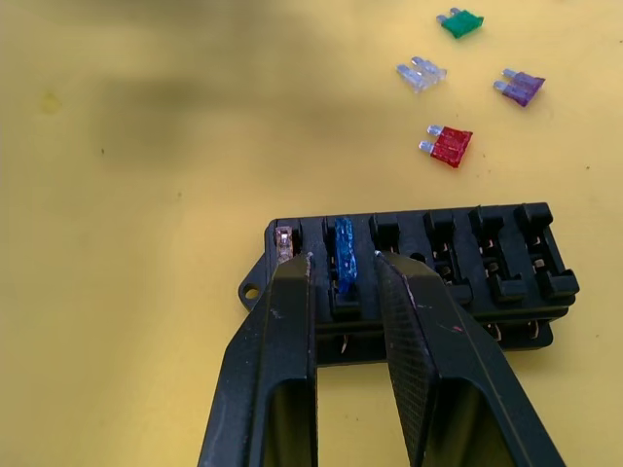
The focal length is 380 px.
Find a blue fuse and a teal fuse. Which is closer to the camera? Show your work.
Blue fuse: at (345, 248), depth ≈ 11.5 cm
Teal fuse: at (461, 21), depth ≈ 19.7 cm
Depths: 11.5 < 19.7
Closer: blue fuse
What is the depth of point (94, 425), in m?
0.12
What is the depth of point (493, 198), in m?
0.16
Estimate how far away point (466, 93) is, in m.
0.18
